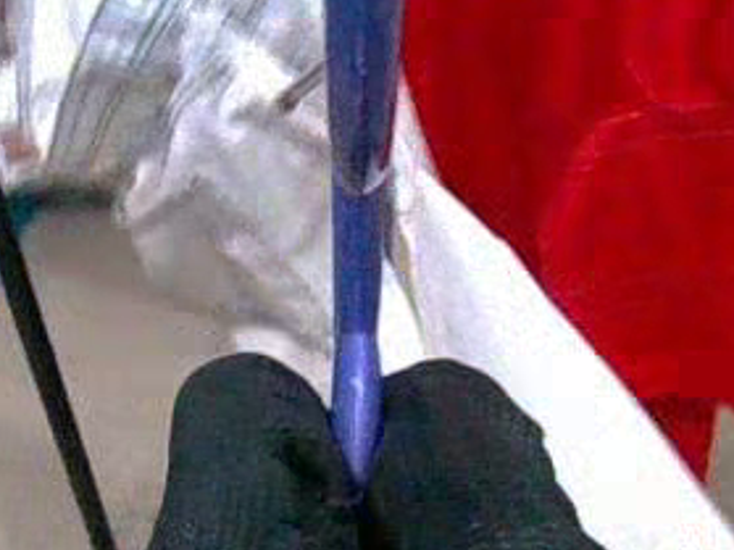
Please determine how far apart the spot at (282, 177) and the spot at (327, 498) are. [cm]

47.9 cm

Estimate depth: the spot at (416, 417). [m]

0.081 m

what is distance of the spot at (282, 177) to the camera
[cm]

54.5 cm

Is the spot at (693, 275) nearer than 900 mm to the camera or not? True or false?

True

